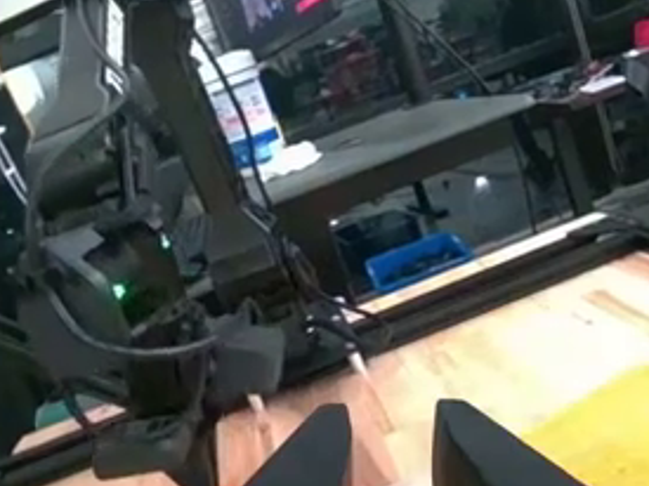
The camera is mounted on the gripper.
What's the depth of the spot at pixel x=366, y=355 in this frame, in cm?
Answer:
76.8
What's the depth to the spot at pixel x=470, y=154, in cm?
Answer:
112.9
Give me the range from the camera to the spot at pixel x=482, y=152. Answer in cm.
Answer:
113.1
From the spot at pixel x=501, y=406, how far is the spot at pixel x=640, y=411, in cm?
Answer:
13.9
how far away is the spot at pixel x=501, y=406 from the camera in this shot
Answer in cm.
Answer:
57.1
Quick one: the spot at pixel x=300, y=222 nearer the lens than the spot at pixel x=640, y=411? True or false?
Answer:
false
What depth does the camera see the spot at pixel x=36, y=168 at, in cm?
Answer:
48.3
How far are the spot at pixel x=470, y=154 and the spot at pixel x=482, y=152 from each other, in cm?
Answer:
1.8
